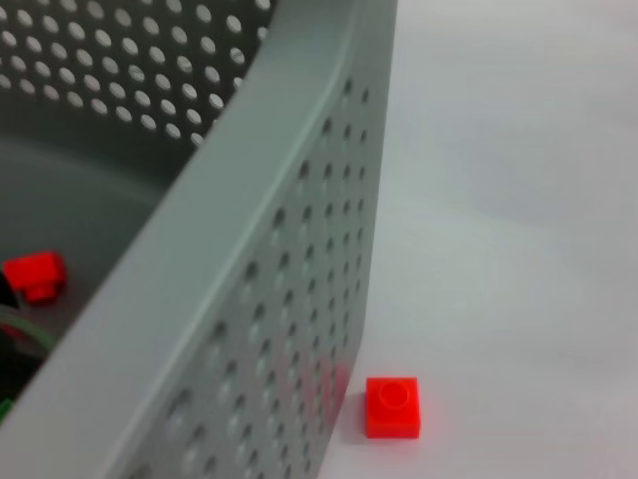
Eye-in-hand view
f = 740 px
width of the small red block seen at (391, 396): 0.016 meters.
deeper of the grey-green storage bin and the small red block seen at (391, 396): The grey-green storage bin.
